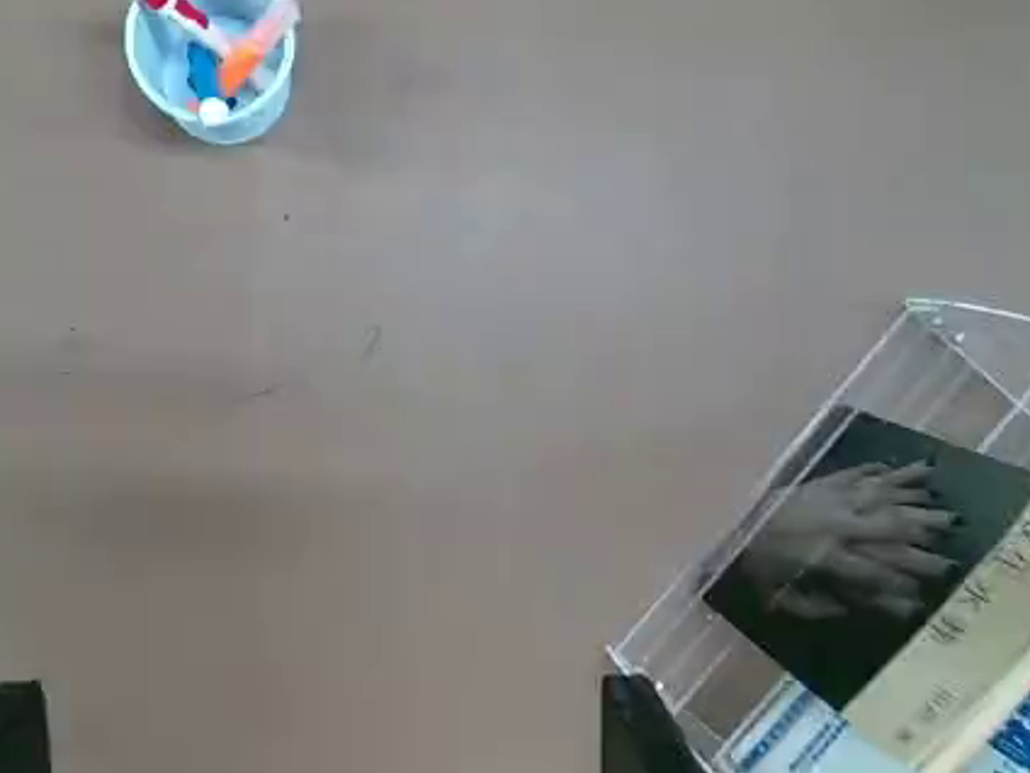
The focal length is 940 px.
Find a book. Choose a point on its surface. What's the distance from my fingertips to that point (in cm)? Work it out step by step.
Where the fingertips would meet: pixel (333, 684), depth ≈ 15.6 cm
Book: pixel (919, 574), depth ≈ 49.9 cm
Ahead = object depth − fingertip depth = 49.9 − 15.6 = 34.3 cm
Right of the fingertips ≈ 29.4 cm
Down from the fingertips ≈ 6.3 cm
Straight-line distance = √(ahead² + right² + down²) = √(34.3² + 29.4² + 6.3²) = 45.6 cm
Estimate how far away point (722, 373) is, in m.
0.63
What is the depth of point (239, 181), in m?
0.60
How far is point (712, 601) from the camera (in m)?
0.61
